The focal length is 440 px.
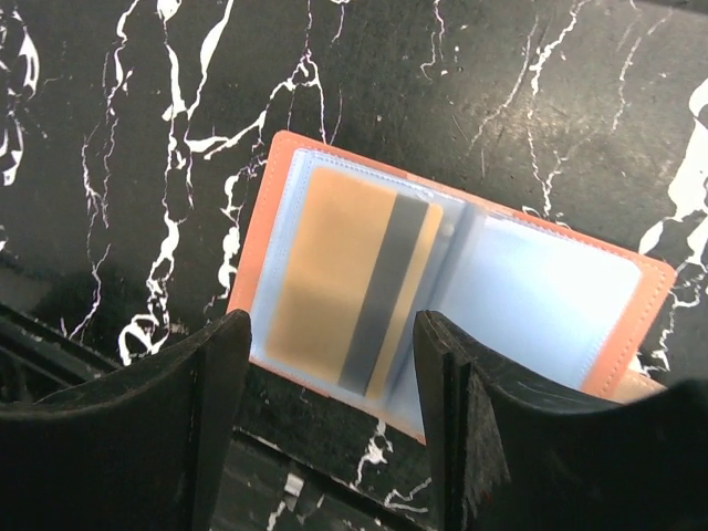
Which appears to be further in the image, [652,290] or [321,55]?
[321,55]

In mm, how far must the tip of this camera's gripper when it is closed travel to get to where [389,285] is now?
41

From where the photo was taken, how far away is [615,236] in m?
0.157

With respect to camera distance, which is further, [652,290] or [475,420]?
[652,290]

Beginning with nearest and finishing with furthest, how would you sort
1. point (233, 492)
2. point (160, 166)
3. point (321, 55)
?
point (321, 55) < point (160, 166) < point (233, 492)

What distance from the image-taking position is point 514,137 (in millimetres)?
160

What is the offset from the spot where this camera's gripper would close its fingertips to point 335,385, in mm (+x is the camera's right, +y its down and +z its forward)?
(-1, 36, 48)

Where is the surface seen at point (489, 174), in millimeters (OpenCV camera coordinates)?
(51, -36, 165)

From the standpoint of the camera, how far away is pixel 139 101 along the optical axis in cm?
20.2

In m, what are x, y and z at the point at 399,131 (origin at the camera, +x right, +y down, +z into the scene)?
(0.018, -0.055, 0.171)

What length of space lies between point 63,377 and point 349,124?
0.216 metres

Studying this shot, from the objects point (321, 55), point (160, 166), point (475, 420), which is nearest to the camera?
point (475, 420)

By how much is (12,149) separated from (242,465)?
0.678 feet

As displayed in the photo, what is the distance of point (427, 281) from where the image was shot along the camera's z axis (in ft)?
0.579

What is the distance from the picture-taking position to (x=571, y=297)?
0.523ft

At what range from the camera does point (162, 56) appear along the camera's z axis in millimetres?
195

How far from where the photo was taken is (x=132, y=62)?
19.9cm

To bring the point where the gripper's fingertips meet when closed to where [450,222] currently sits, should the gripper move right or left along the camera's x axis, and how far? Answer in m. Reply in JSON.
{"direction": "right", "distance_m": 0.046}

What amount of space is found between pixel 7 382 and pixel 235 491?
0.155 m

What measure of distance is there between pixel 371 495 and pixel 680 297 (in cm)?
15.4

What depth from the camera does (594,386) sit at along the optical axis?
163 millimetres

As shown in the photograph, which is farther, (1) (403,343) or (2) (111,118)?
(2) (111,118)

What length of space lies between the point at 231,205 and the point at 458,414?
0.145 m

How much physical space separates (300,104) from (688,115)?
0.461ft

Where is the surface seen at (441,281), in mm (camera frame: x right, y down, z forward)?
(35, 5, 174)

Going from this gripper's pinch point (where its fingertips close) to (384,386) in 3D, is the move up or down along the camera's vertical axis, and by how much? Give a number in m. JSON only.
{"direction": "down", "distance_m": 0.035}

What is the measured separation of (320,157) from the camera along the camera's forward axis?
0.179 m
